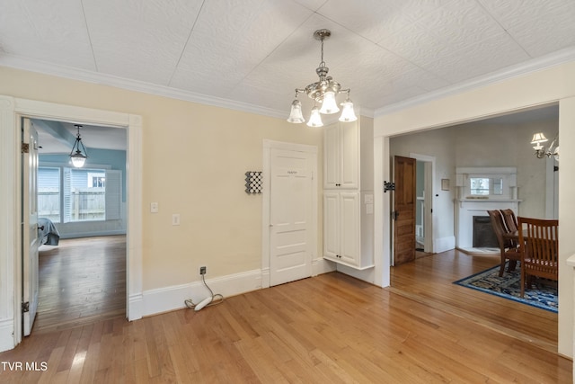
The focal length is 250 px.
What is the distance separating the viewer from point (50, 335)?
2395 mm

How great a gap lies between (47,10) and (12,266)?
2.09 m

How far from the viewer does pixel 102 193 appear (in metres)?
7.81

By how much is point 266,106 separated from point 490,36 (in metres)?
2.37

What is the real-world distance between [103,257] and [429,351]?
19.5 ft

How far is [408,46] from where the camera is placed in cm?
200

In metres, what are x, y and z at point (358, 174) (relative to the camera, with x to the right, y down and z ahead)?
(1.00, -0.25, 3.52)

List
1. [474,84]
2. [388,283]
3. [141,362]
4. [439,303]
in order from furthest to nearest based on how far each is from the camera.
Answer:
[388,283], [439,303], [474,84], [141,362]

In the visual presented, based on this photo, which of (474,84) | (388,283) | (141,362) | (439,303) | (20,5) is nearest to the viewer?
(20,5)

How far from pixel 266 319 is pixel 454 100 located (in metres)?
3.13

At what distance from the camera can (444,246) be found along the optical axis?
5.59 meters

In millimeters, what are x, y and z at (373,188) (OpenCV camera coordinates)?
(1243, -52, 3660)

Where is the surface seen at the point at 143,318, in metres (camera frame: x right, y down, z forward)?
(-1.55, 1.36, 2.71)

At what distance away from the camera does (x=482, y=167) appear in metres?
5.73

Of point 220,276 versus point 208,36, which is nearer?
point 208,36

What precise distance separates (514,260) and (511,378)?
8.78ft

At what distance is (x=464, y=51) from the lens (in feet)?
6.82

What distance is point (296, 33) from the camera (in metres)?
1.83

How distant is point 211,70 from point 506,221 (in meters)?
4.90

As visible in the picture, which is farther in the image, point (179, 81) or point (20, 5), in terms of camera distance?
point (179, 81)

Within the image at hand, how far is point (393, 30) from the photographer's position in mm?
1786

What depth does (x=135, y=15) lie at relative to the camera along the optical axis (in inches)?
65.4

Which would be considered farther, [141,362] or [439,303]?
[439,303]
